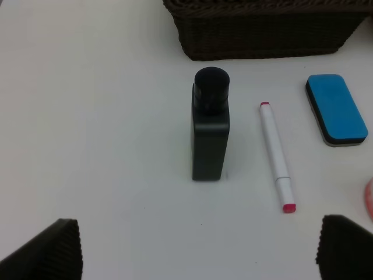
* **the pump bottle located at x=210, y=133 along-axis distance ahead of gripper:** 20.7 centimeters
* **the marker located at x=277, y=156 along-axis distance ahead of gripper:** 27.7 centimeters
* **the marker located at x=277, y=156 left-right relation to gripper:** right
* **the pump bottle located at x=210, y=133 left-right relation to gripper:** right
